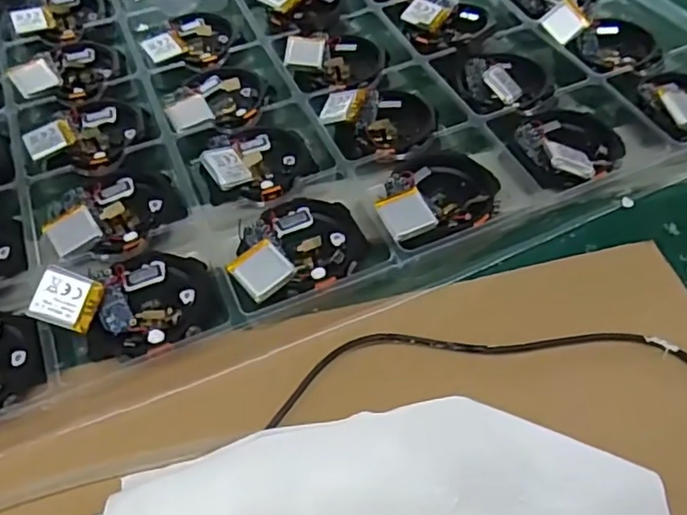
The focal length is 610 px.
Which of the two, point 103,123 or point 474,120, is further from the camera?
point 103,123

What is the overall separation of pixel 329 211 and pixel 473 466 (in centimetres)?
12.9

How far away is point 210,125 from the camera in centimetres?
31.5

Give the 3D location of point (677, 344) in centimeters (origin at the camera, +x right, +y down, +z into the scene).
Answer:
(13.2, 3.4, 24.2)

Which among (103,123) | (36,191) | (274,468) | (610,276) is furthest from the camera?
(103,123)

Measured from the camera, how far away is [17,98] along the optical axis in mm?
332

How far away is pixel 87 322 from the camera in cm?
24.5

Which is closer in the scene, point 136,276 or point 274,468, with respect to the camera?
point 274,468

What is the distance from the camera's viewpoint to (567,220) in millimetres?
285

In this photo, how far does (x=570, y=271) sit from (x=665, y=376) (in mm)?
57

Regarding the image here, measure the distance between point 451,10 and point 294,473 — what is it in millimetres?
286

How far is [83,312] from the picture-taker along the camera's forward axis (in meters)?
0.24

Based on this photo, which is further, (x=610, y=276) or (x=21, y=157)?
(x=21, y=157)

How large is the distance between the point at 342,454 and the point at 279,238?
0.10 m

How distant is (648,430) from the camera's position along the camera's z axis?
237mm

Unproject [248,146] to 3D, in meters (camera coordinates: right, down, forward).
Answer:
(-0.049, -0.057, 0.313)

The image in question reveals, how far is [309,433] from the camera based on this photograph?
21.9 centimetres

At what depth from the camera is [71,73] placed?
35.4 cm

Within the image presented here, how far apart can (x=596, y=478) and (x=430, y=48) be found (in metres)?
0.24

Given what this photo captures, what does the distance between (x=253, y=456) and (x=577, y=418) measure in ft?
0.43

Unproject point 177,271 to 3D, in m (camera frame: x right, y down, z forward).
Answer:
(-0.074, 0.006, 0.271)

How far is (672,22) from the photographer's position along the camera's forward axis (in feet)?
1.14

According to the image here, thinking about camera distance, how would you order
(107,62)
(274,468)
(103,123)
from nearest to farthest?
(274,468), (103,123), (107,62)
